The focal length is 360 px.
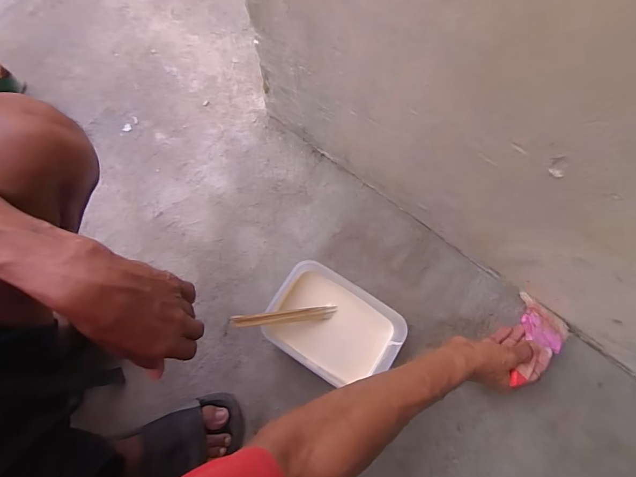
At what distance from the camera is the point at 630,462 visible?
0.537 m

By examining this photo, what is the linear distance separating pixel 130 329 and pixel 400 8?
0.337 metres

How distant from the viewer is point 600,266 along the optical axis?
0.402 meters

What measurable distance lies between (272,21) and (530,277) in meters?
0.503

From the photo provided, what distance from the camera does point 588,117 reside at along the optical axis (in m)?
0.267

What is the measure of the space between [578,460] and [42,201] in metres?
0.782

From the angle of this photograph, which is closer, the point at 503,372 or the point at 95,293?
the point at 95,293

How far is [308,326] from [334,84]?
1.207 ft

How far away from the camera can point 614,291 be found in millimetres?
423

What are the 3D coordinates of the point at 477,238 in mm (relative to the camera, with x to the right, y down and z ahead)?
(245, 0, 548)

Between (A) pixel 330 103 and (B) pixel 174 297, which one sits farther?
(A) pixel 330 103

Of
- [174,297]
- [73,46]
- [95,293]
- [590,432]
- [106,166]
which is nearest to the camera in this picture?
[95,293]

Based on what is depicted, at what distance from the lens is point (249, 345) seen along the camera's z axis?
601 mm

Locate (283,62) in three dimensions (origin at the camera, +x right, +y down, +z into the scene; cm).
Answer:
(-4.7, -24.4, 49.5)

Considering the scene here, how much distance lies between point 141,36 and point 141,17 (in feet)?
0.172

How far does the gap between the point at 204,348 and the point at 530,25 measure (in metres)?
0.594

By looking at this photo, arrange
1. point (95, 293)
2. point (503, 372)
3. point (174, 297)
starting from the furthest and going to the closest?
point (503, 372) → point (174, 297) → point (95, 293)

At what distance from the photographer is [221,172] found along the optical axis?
26.94 inches

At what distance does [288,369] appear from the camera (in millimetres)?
585

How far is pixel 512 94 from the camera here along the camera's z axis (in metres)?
0.292

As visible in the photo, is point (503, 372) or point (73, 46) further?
point (73, 46)

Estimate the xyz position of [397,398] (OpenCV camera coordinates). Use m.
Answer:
(0.088, 0.176, 0.391)

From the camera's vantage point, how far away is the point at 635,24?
20.2cm
